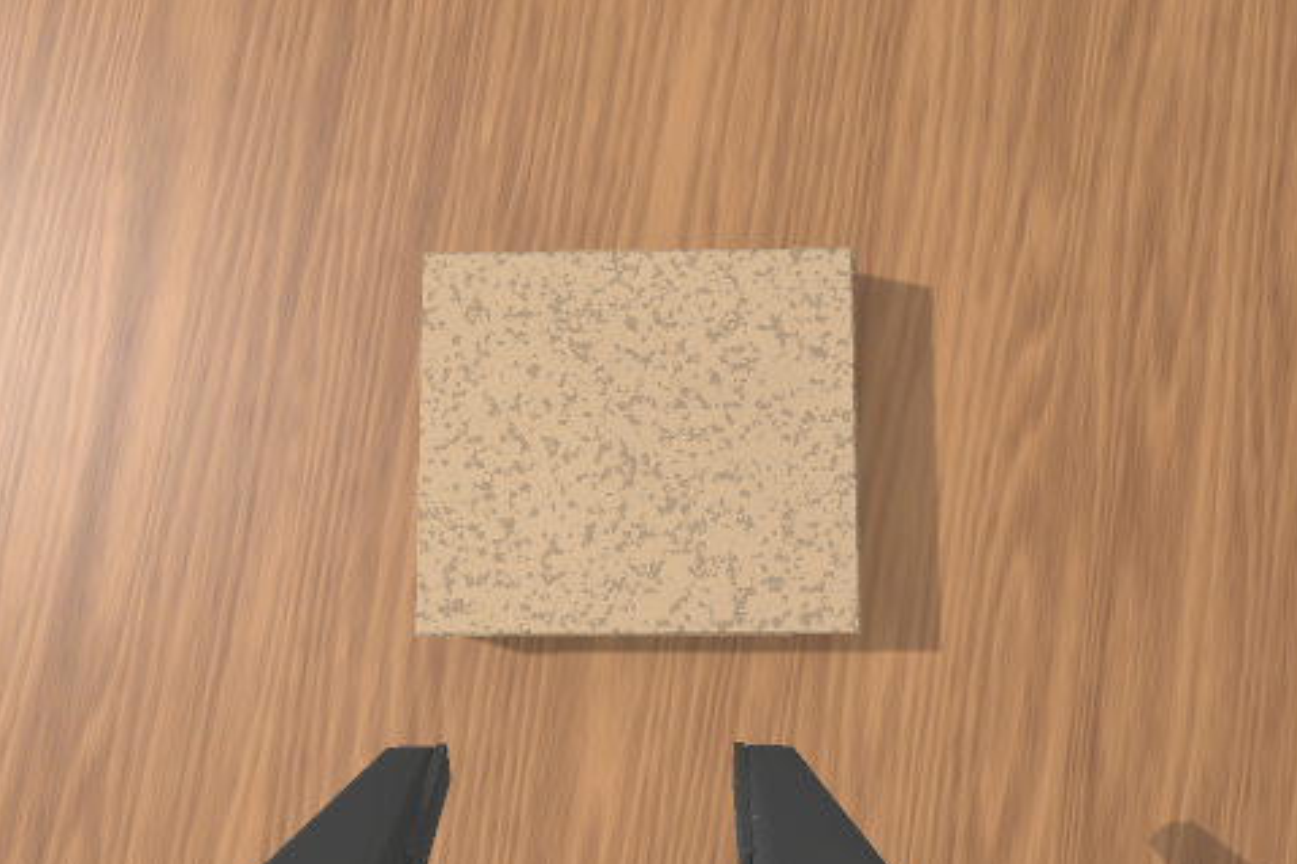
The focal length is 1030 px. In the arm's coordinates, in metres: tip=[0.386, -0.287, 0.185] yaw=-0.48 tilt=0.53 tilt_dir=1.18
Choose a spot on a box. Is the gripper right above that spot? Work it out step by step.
Box: pixel (637, 442)
Spot straight below the gripper: (658, 656)
Error right in the image ≈ -0.004 m
Error up in the image ≈ 0.050 m
Image right, in the arm's axes = (cos(yaw), sin(yaw)) = (cos(-0.48), sin(-0.48)) = (0.887, -0.462)
Image up, in the arm's axes = (-sin(yaw), cos(yaw)) = (0.462, 0.887)
Move = error right × image right + error up × image up = -0.004 × (0.887, -0.462) + 0.050 × (0.462, 0.887) = (0.020, 0.046) m
Target = tip + move = (0.386, -0.287) + (0.020, 0.046) = (0.406, -0.241) m
Length of the move = √(0.020² + 0.046²) = 0.050 m
Lined up (within 0.02 m)? 0.050 ≥ 0.02, so no
